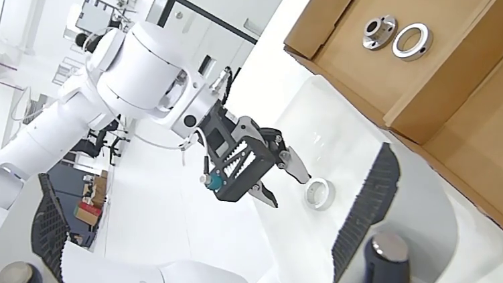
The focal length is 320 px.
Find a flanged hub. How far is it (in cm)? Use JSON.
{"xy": [378, 31], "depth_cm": 47.4}
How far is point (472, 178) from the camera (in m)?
0.317
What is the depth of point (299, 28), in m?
0.591
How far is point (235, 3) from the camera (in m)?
1.029
